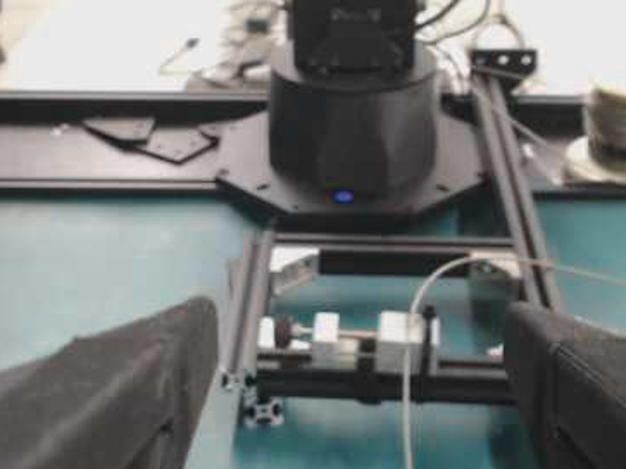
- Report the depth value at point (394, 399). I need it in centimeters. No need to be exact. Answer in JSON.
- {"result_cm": 57}
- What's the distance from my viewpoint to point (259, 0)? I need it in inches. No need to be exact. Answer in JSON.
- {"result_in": 111}
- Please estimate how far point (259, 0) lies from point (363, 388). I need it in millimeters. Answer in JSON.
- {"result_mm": 2359}
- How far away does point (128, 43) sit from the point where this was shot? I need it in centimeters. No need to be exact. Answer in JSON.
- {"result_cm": 279}
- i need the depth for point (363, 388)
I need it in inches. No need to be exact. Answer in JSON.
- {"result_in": 22}
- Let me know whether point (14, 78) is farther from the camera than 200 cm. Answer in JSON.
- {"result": true}
